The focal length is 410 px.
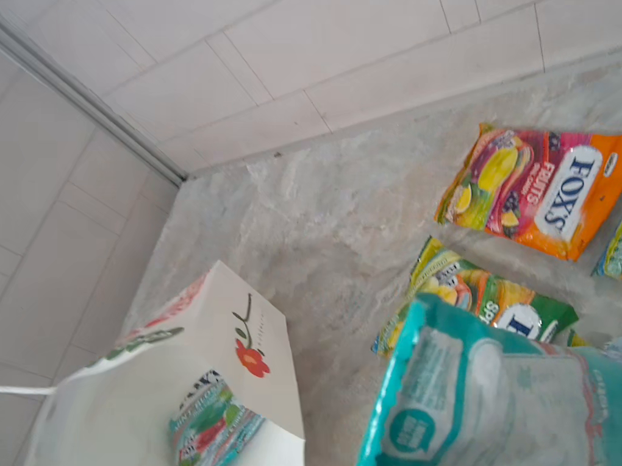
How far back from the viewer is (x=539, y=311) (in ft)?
1.11

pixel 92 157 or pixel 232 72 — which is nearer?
pixel 232 72

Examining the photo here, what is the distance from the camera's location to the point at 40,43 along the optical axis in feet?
2.50

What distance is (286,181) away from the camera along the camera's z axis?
0.70 metres

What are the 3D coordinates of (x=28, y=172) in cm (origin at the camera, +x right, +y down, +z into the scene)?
(-47.2, -9.0, 75.9)

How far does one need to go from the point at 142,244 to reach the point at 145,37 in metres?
0.38

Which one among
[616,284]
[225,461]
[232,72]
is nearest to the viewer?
[616,284]

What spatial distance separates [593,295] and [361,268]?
25.7 cm

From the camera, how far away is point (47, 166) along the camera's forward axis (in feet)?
2.56

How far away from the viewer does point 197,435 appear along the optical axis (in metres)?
0.43

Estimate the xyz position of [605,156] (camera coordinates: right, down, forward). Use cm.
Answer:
(28.7, -6.8, 38.2)

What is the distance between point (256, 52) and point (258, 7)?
69 mm

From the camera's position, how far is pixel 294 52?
625 mm

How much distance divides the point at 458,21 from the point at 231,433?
51.8cm

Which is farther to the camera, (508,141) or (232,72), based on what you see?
(232,72)

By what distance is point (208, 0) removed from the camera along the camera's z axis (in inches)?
23.63

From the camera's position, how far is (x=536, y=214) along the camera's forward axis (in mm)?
391

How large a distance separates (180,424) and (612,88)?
22.98 inches

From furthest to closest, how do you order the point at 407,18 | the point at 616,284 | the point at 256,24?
1. the point at 256,24
2. the point at 407,18
3. the point at 616,284

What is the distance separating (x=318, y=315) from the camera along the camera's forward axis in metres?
0.52

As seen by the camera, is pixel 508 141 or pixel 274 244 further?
pixel 274 244

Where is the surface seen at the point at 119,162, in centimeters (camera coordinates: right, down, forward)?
(-37.5, -12.3, 87.7)

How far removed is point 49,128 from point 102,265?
0.24m
